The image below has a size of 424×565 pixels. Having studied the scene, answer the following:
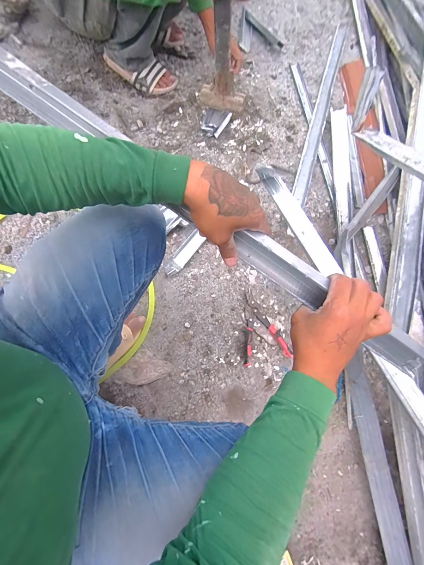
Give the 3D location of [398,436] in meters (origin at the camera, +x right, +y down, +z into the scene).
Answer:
(0.476, 0.393, 0.656)

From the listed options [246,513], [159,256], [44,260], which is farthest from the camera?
[159,256]

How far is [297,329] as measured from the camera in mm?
350

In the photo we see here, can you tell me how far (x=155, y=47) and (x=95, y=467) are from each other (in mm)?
1411

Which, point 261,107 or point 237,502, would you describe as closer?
point 237,502

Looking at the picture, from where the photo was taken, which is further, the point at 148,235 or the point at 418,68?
the point at 418,68

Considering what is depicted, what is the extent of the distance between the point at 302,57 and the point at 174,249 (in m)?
0.989

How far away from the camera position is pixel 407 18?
3.094ft

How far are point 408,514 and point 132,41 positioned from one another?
160.2 cm

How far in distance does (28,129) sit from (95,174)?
80 mm

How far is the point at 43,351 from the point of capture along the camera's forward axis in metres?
0.395

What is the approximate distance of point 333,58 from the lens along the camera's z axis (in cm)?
105.2

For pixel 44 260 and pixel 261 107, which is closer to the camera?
pixel 44 260

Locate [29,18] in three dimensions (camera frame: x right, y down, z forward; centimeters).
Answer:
(-65.7, -95.1, 92.8)

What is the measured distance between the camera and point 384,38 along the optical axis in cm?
99.7

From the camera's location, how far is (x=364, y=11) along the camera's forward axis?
1.099 meters

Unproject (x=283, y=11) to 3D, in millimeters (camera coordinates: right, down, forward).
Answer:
(306, -1160, 1103)

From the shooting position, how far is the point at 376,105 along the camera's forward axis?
966 millimetres

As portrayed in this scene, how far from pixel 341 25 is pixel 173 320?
1.419 metres

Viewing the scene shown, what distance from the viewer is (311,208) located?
2.970 ft

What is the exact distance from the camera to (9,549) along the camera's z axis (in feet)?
0.512

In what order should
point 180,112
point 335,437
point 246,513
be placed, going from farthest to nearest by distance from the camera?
point 180,112
point 335,437
point 246,513

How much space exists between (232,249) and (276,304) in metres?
0.498
